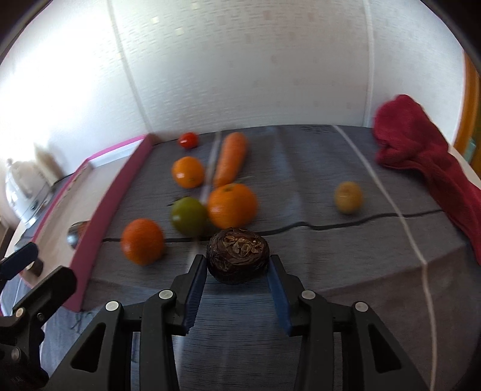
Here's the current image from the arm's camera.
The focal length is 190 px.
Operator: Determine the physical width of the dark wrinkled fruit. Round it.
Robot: 4 cm
